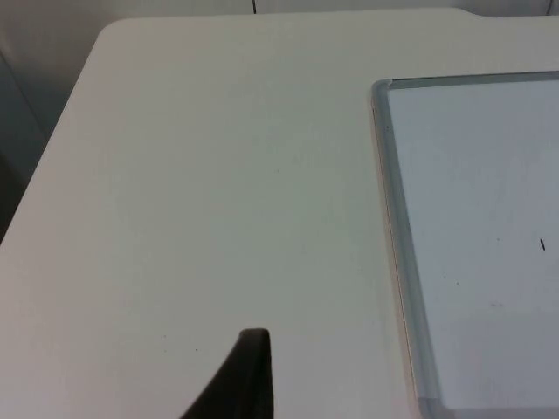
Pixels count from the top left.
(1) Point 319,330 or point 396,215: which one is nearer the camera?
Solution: Point 319,330
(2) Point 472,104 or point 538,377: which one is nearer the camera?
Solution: Point 538,377
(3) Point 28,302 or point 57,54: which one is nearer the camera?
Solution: Point 28,302
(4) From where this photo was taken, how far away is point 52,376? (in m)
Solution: 0.404 m
